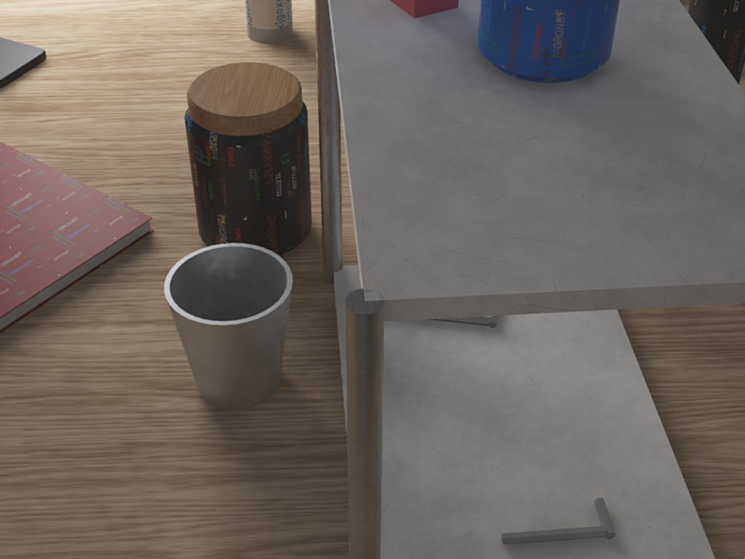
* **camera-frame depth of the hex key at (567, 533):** 22 inches
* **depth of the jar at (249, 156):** 27 inches
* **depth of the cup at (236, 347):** 24 inches
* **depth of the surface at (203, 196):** 29 inches
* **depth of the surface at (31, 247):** 29 inches
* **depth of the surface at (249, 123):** 27 inches
